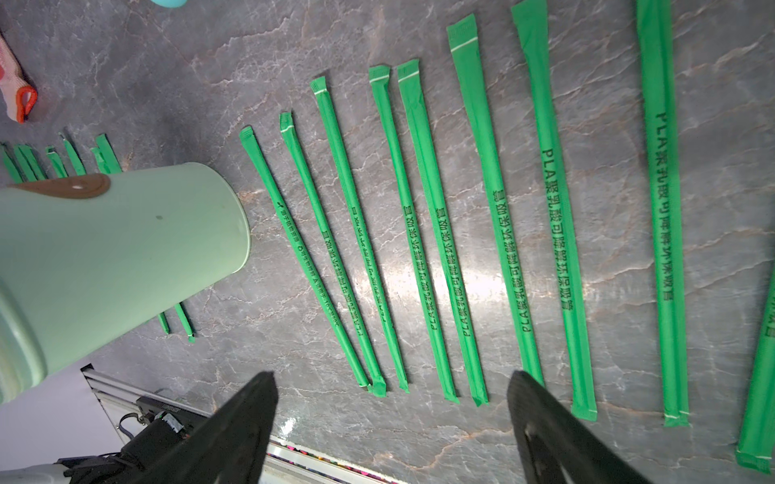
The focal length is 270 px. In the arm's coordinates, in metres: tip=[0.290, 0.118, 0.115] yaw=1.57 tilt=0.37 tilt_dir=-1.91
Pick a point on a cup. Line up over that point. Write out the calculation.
Cup: pixel (104, 260)
Spot straight below the gripper: (443, 264)
Gap right in the image: about -0.183 m
Gap up in the image: about 0.013 m
Image right, in the arm's axes = (cos(yaw), sin(yaw)) = (cos(1.57), sin(1.57)) = (0.001, 1.000)
Image up, in the arm's axes = (-sin(yaw), cos(yaw)) = (-1.000, 0.001)
Move = gap right * image right + gap up * image up = -0.183 * (0.001, 1.000) + 0.013 * (-1.000, 0.001) = (-0.013, -0.183) m
Goal = tip + move = (0.290, 0.118) + (-0.013, -0.183) = (0.277, -0.065) m
Length of the move = sqrt((-0.013)^2 + (-0.183)^2) = 0.183 m
Lined up before moving (within 0.02 m)? 0.183 >= 0.02, so no
